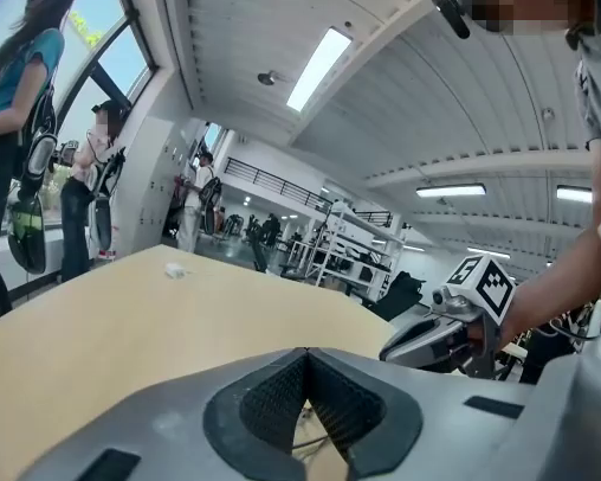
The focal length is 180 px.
the spot at pixel (260, 139) observed depth = 11ft.
larger camera distance the spot at pixel (170, 342) or the spot at pixel (174, 220) = The spot at pixel (174, 220).
the spot at pixel (143, 233) distance to camera = 6ft.
measured depth of the spot at pixel (452, 181) = 8ft.
the spot at pixel (323, 308) depth estimate = 2ft.
